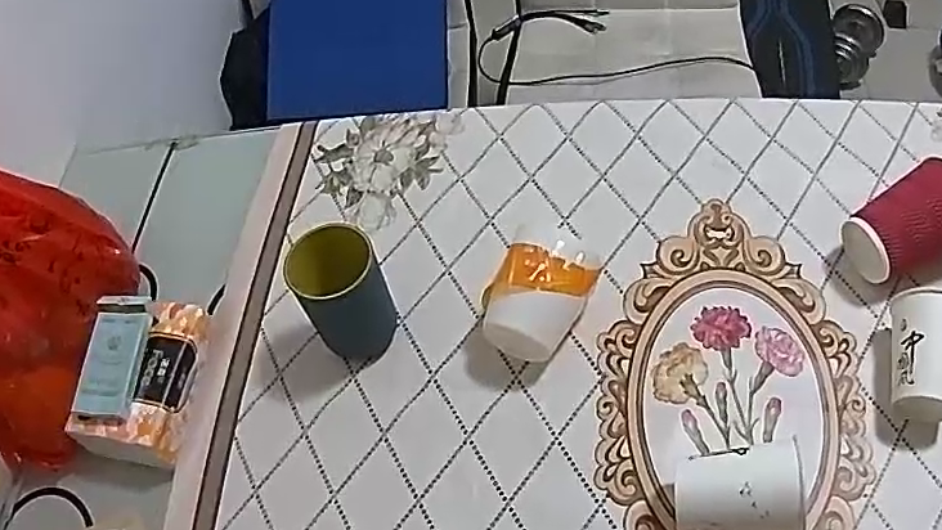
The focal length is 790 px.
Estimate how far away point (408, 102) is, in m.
1.217
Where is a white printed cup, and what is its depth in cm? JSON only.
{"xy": [929, 351], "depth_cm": 56.0}
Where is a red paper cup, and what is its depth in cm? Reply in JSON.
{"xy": [914, 220], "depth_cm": 61.8}
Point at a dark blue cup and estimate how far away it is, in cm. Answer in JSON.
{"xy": [341, 292], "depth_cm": 63.1}
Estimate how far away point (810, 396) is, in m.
0.615
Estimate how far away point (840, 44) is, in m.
1.797
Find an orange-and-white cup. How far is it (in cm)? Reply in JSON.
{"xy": [535, 300], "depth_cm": 60.8}
